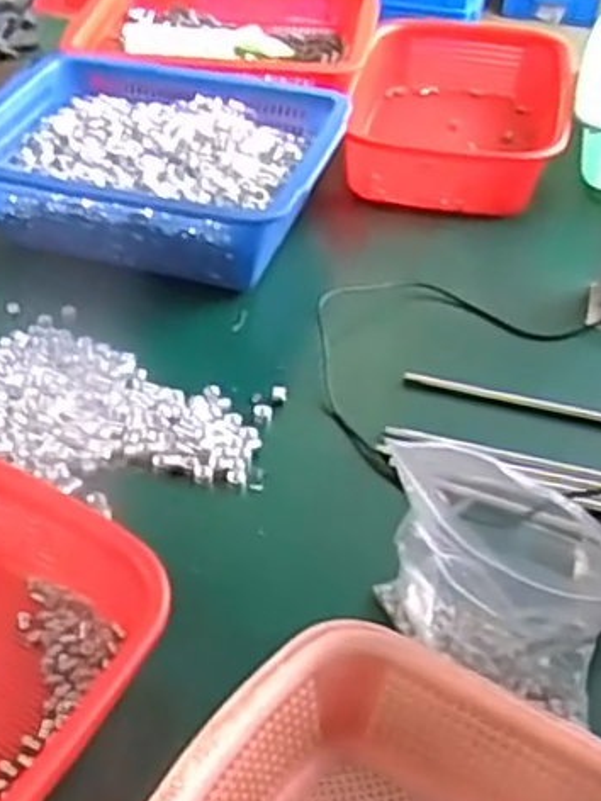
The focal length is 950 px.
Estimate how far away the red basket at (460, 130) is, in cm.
99.9
